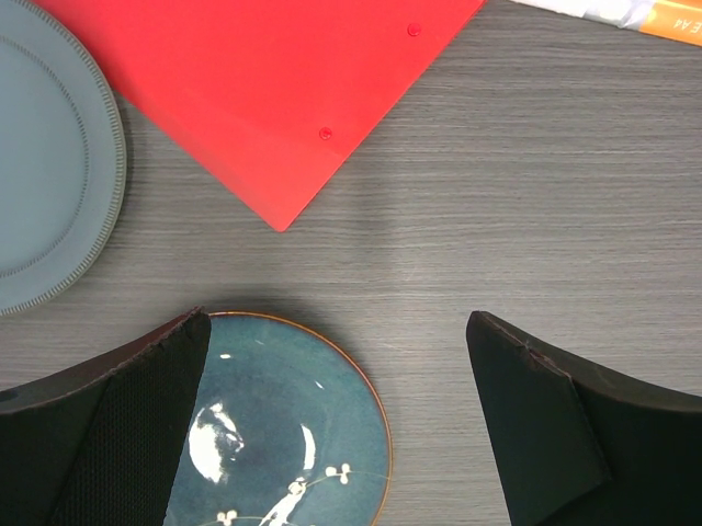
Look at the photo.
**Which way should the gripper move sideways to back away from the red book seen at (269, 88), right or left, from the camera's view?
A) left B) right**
B) right

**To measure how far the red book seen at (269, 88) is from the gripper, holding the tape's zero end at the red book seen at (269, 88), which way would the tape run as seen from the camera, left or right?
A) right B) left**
A) right

